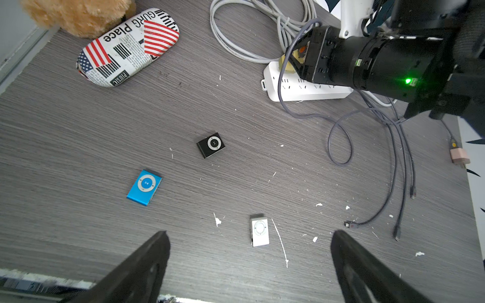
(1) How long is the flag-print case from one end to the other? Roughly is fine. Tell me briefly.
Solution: Roughly 16 centimetres.
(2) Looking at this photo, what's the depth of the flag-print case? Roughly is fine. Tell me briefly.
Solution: I'd say 25 centimetres.
